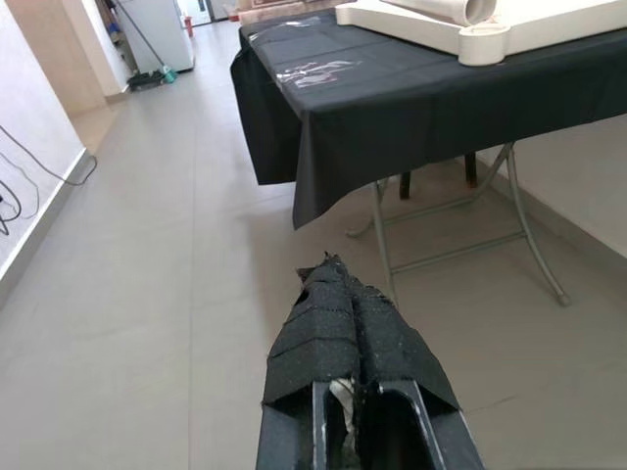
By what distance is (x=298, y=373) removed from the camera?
6.4 centimetres

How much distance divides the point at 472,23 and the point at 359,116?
0.736 ft

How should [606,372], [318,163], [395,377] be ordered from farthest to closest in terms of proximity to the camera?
[606,372] > [318,163] > [395,377]

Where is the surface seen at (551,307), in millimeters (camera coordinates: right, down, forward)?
(606, 188, 1047)

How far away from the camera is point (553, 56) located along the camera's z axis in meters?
0.50

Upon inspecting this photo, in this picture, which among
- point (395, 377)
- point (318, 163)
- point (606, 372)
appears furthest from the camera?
point (606, 372)

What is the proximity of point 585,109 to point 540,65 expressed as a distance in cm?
9.9

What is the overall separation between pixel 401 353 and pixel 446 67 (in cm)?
54.1

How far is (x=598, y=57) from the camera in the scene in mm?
500

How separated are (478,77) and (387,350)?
1.657ft

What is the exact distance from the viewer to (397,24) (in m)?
0.70

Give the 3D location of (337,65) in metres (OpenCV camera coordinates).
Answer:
(0.030, -0.265, 0.625)

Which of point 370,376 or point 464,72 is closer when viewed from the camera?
point 370,376

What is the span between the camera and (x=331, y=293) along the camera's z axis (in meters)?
0.08

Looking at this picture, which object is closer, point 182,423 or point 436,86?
point 436,86

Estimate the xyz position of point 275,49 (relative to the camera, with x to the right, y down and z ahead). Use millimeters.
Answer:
(-84, -369, 796)

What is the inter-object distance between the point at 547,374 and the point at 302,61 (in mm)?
832

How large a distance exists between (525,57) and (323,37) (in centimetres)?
43.4

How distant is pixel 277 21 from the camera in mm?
1074

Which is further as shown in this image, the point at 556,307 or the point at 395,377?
the point at 556,307

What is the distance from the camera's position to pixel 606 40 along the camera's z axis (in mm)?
509

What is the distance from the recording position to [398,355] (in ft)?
0.22

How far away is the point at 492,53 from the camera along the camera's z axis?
493mm
